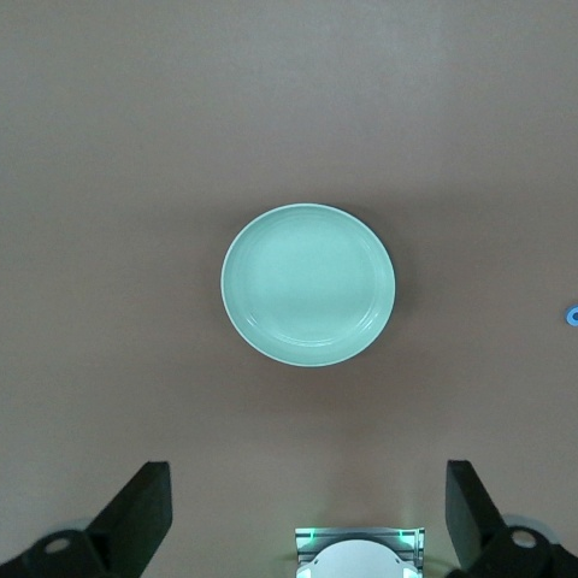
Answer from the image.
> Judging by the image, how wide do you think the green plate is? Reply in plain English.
The width across the green plate works out to 0.197 m.
